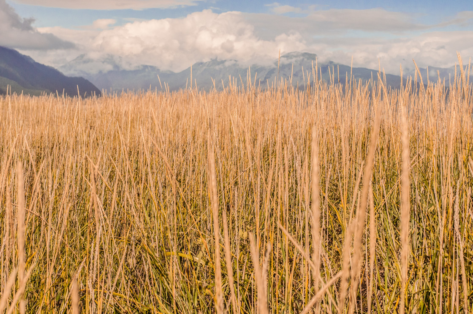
The golden grass stalk at pixel column 315, row 209 is how far from the camera?
a: 564 millimeters b: 858 millimeters
a
From the viewpoint of this shot, is the surface at column 450, row 268 under 1000 millimeters away?
a: Yes b: No
a
How far do you reckon the golden grass stalk at pixel column 315, row 209 is from the surface at column 450, row 268?
a: 166 millimeters b: 397 millimeters c: 257 millimeters d: 613 millimeters
c
